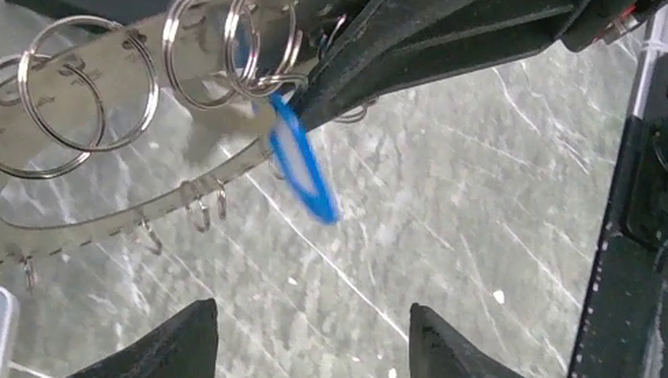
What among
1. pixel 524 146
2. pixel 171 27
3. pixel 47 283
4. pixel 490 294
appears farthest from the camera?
pixel 524 146

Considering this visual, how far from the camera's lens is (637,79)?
1.841ft

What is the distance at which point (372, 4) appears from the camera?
135 millimetres

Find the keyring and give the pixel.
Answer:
(51,123)

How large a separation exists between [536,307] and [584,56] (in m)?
0.246

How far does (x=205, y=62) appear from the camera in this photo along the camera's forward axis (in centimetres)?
11.6

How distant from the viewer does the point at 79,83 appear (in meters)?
0.108

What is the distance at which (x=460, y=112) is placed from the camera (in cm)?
48.8

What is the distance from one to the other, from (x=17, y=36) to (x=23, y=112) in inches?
13.53

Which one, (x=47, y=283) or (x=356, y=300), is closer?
(x=47, y=283)

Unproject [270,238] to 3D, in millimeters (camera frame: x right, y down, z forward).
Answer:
(-44, 35, 406)

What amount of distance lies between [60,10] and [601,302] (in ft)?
1.491

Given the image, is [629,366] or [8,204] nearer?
[8,204]

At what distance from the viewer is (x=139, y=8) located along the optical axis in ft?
1.340

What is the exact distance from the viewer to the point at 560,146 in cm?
50.8

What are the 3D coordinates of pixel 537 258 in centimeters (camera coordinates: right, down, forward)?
(16.3, 5.6, 46.5)

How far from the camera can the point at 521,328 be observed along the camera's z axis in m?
0.440

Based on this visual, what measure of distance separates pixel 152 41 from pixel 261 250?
30.1cm
